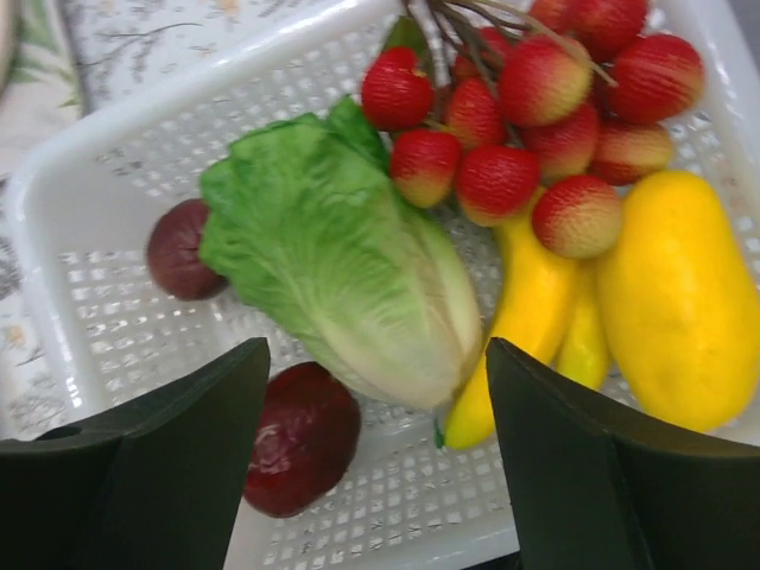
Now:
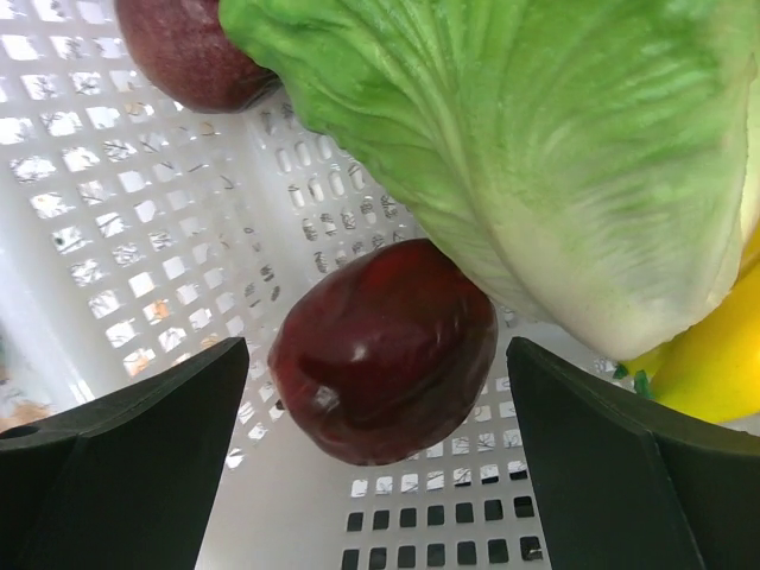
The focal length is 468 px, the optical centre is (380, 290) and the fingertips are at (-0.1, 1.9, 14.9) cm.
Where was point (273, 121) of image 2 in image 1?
[227, 305]
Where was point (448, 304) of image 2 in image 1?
[320, 394]
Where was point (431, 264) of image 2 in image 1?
[313, 372]
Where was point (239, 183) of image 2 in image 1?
[204, 340]
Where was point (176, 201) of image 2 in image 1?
[166, 348]
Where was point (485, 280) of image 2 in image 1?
[344, 376]
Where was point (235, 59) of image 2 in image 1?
[203, 274]
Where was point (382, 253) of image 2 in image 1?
[286, 370]
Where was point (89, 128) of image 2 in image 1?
[124, 310]
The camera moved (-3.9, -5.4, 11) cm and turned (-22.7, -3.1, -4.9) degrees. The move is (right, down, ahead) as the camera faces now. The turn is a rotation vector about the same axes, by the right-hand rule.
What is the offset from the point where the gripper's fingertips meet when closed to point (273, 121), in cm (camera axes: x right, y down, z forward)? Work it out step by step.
In image 1: (227, 305)
Lens distortion: small
Corrected for the turn = (227, 305) rotated by (22.7, 3.1, 4.9) degrees = (252, 100)
Shift in x = 252 - 273 = -21 px
Pixels from centre = 252 - 380 = -128 px
Depth = (focal length * move right - pixels from centre * move ahead) / shift = (468 * (-3.9) - (-128) * 11) / (-21) = (-1825.2 - (-1408)) / (-21) = -417.2 / (-21) = 19.9 cm
Right of the camera = (x - centre x) * depth / focal length = (273 - 380) * 19.9 / 468 = -4.5 cm
Down from the camera = (y - centre y) * depth / focal length = (121 - 290) * 19.9 / 468 = -7.2 cm
From the fingertips = (right, down, depth) - fingertips = (-4.5, -7.2, 19.9) - (-0.1, 1.9, 14.9) = (-4.4, -9.1, 5.0) cm
Would the fingertips close on that exact spot? no
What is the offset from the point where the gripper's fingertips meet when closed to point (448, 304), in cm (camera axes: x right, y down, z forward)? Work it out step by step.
In image 1: (320, 394)
Lens distortion: small
Corrected for the turn = (320, 394) rotated by (22.7, 3.1, 4.9) degrees = (346, 202)
Shift in x = 346 - 448 = -102 px
Pixels from centre = 346 - 380 = -34 px
Depth = (focal length * move right - pixels from centre * move ahead) / shift = (468 * (-3.9) - (-34) * 11) / (-102) = (-1825.2 - (-374)) / (-102) = -1451.2 / (-102) = 14.2 cm
Right of the camera = (x - centre x) * depth / focal length = (448 - 380) * 14.2 / 468 = 2.1 cm
Down from the camera = (y - centre y) * depth / focal length = (304 - 290) * 14.2 / 468 = 0.4 cm
From the fingertips = (right, down, depth) - fingertips = (2.1, 0.4, 14.2) - (-0.1, 1.9, 14.9) = (2.2, -1.5, -0.7) cm
Would the fingertips close on that exact spot? maybe
